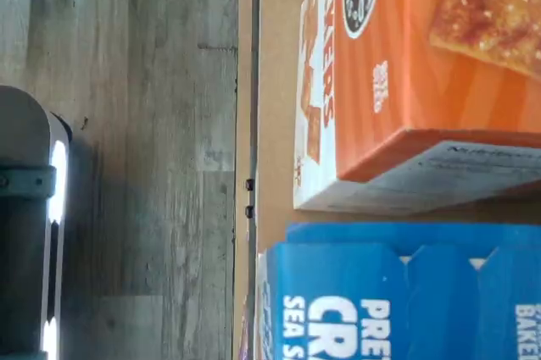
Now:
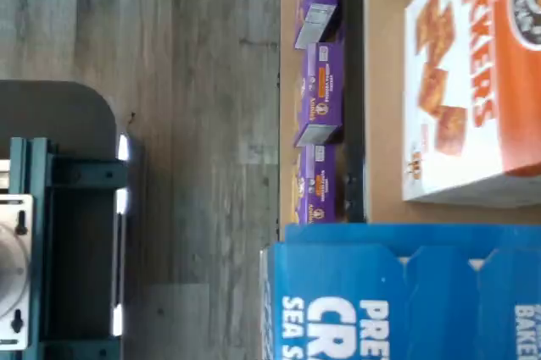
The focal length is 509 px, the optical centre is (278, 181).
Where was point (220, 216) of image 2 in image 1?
[175, 224]
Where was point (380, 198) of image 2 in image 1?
[268, 206]
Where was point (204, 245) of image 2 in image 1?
[158, 254]
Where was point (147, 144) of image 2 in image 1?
[100, 150]
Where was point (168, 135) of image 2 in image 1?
[122, 141]
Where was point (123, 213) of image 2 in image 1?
[60, 221]
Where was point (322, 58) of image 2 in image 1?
hidden
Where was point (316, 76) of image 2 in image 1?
hidden
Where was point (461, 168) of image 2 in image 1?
[319, 174]
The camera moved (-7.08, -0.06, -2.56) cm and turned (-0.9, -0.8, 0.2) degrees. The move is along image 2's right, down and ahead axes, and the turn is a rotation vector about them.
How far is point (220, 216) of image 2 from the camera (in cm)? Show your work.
Same point in image 1: (175, 224)
Lens distortion: small
With the camera's turn undone = (175, 224) rotated by (0.9, 0.8, -0.2) degrees = (183, 216)
Disparity in x = 183 - 220 = -37 px
Pixels from centre = 183 - 278 = -95 px
Depth = (focal length · move right - pixels from centre · move ahead) / disparity = (509 · (-7.08) - (-95) · (-2.56)) / (-37) = (-3603.72 - 243.2) / (-37) = -3846.92 / (-37) = 104.0 cm
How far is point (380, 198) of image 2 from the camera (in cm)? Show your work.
Same point in image 1: (268, 206)
Lens distortion: small
With the camera's turn undone = (268, 206) rotated by (0.9, 0.8, -0.2) degrees = (275, 198)
Disparity in x = 275 - 380 = -105 px
Pixels from centre = 275 - 278 = -3 px
Depth = (focal length · move right - pixels from centre · move ahead) / disparity = (509 · (-7.08) - (-3) · (-2.56)) / (-105) = (-3603.72 - 7.68) / (-105) = -3611.4 / (-105) = 34.4 cm
